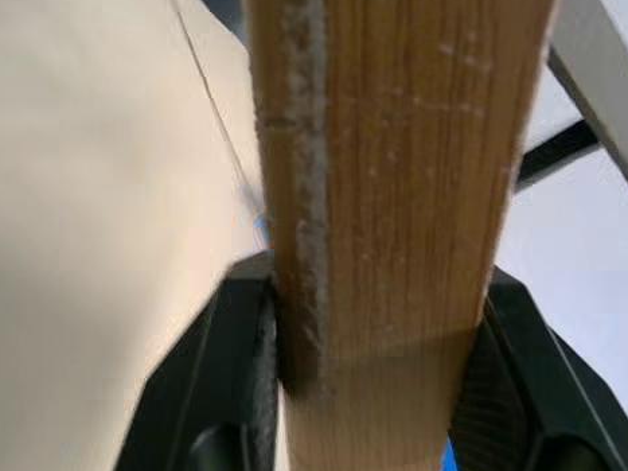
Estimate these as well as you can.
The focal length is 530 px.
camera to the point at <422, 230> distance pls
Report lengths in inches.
Roughly 2.4 inches.
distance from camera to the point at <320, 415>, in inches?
Maybe 3.2 inches.
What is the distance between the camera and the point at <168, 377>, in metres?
Its depth is about 0.062 metres.
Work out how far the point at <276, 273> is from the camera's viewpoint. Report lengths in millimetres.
Maybe 68 millimetres.
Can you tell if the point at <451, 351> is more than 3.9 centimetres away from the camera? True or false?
true
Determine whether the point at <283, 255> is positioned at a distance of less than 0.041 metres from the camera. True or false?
false
